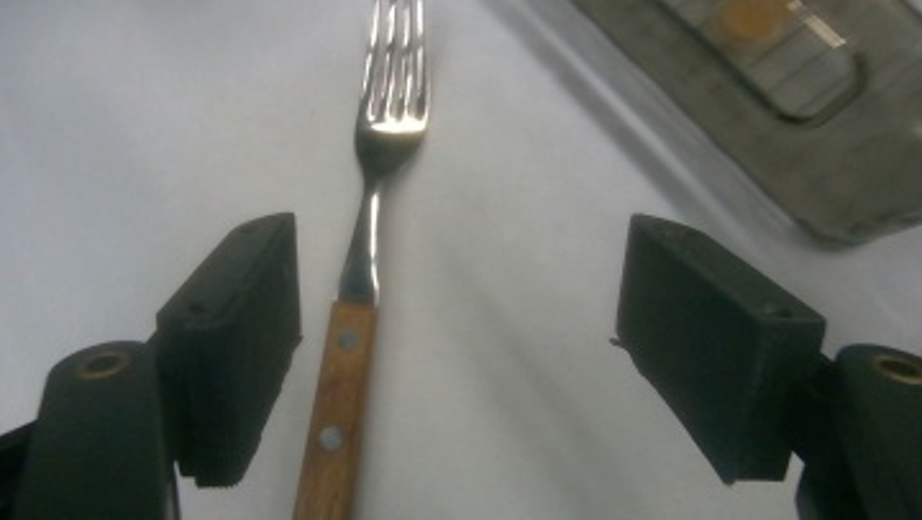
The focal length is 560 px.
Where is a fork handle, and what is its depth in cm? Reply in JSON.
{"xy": [331, 452], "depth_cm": 15.0}
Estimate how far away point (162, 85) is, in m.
0.206
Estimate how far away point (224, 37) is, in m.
0.209
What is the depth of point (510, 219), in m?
0.176
